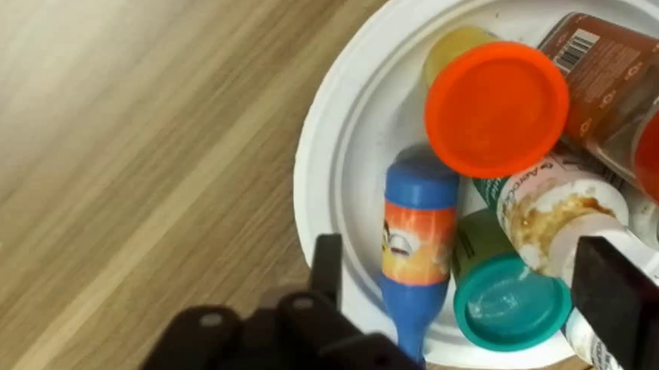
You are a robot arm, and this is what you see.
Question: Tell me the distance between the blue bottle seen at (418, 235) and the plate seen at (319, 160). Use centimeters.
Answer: 5.4

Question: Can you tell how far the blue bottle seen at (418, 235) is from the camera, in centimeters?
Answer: 23.6

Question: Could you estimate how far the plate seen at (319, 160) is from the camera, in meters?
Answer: 0.242

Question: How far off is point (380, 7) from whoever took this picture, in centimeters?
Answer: 21.8

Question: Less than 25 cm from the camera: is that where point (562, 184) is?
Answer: yes

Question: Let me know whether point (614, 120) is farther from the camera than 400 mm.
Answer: no

